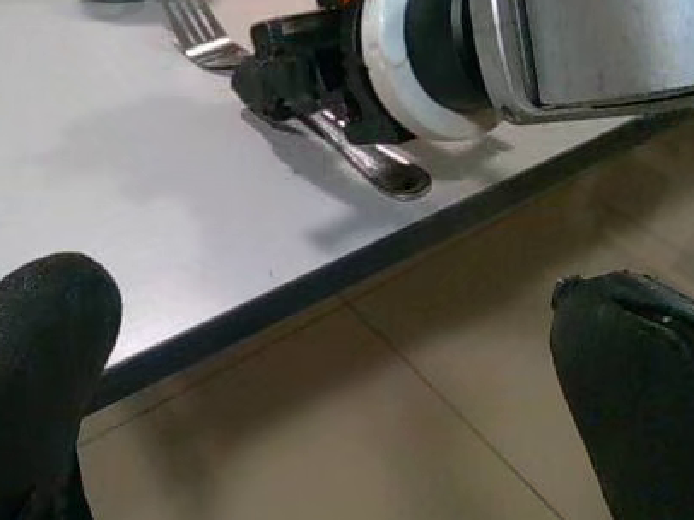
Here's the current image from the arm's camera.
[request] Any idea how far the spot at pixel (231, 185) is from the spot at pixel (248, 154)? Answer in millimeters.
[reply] 20 millimeters
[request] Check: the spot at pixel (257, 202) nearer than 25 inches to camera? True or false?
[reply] True
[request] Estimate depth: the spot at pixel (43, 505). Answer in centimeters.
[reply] 7 centimeters
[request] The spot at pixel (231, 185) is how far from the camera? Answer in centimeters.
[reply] 27 centimeters
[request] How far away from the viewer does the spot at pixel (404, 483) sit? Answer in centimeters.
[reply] 88 centimeters
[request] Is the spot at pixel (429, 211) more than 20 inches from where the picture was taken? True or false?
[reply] False
